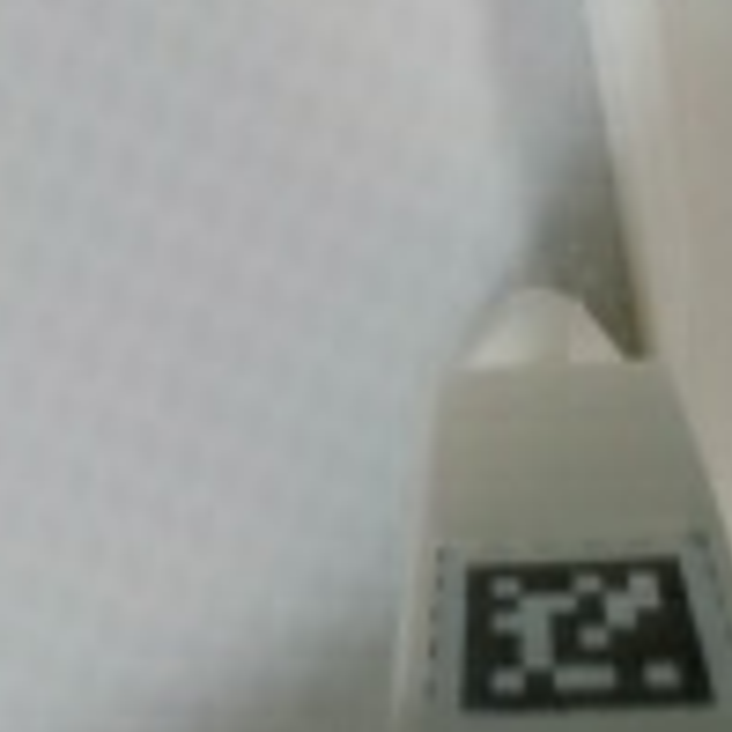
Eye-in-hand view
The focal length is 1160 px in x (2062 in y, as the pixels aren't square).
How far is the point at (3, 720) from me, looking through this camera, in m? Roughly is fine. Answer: Looks like 0.20 meters.
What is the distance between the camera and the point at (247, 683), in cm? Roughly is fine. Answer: The depth is 19 centimeters.
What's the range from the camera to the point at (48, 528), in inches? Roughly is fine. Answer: That's 8 inches.
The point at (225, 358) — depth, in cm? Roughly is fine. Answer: The depth is 19 centimeters.
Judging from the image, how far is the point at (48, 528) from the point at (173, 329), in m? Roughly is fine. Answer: They're about 0.03 meters apart.
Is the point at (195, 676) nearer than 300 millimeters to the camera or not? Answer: Yep.
